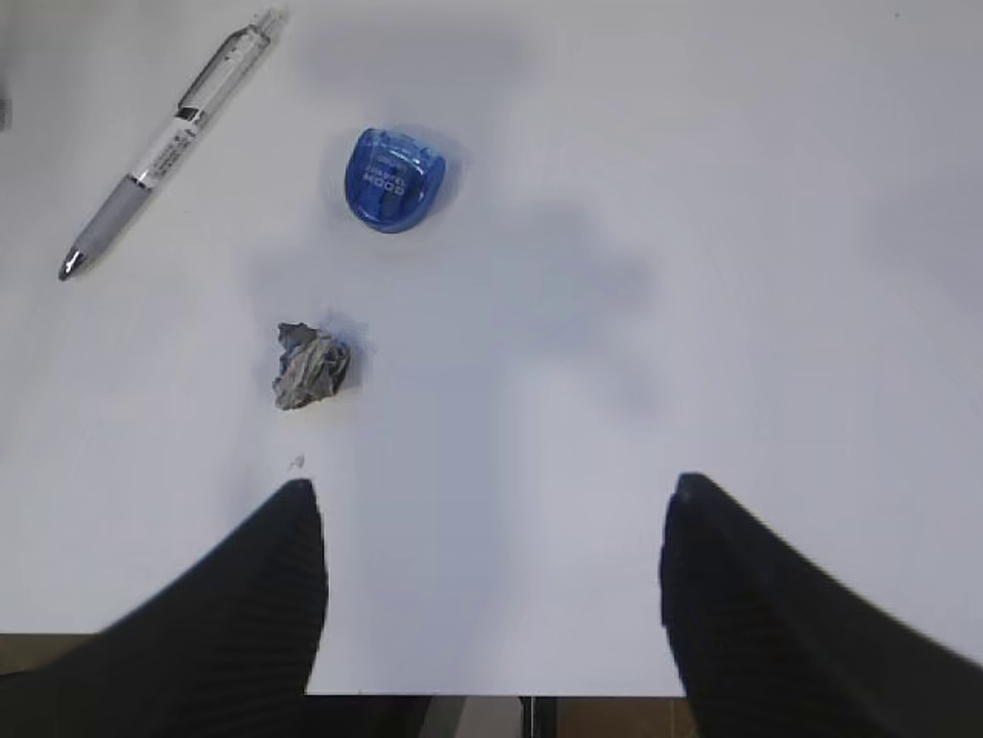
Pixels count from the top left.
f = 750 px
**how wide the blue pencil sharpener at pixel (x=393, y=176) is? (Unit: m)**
About 0.037 meters.

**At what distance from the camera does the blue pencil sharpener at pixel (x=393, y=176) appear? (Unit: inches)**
About 12.1 inches.

